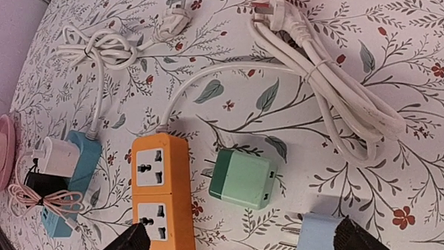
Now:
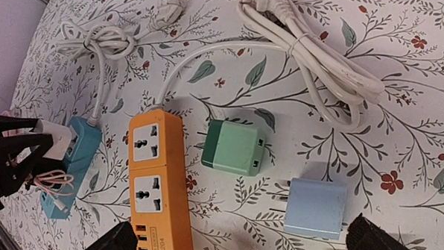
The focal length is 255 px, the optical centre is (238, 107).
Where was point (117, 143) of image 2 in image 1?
[119, 161]
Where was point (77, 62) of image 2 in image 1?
[78, 69]
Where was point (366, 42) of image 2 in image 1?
[385, 69]
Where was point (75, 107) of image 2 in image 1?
[75, 118]
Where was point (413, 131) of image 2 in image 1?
[428, 166]
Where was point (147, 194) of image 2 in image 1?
[151, 221]
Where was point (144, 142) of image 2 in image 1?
[148, 167]
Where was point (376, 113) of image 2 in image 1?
[392, 146]
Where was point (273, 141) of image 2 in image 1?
[284, 172]
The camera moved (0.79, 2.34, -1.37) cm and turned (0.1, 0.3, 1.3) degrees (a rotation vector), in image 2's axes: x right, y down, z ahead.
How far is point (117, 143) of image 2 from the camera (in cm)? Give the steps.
Match in image 1: (119, 161)
Lens distortion: too large to triangulate
Depth ≈ 28.8 cm
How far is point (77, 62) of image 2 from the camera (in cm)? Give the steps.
Match in image 1: (78, 69)
Lens distortion: too large to triangulate
Depth ≈ 38.6 cm
